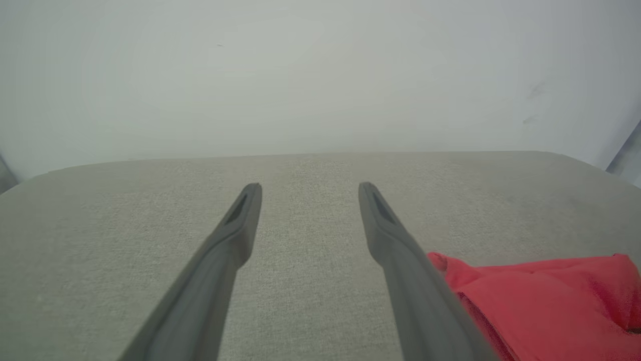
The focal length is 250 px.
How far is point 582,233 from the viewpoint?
279mm

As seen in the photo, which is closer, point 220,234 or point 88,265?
point 220,234

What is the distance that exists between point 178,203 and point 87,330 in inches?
5.93

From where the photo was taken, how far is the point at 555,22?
563 millimetres

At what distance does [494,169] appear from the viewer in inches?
16.28

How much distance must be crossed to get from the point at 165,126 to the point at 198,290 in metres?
0.606

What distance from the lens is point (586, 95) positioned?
682 mm

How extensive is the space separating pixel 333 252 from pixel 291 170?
0.573 feet

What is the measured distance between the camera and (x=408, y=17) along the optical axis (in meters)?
0.520

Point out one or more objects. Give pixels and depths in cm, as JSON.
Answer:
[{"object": "pale wall", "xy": [320, 75], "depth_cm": 55.3}]

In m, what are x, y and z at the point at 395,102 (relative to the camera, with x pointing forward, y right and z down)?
(0.610, 0.189, -0.173)

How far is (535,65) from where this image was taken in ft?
2.013

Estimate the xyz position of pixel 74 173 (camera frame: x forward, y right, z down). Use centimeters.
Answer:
(35.7, -37.5, 0.3)

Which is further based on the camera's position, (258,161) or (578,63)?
(578,63)

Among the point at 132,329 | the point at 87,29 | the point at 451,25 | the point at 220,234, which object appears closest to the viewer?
the point at 220,234

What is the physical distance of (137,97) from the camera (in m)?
0.520

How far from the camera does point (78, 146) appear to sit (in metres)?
0.553

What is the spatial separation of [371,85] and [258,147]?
0.312m
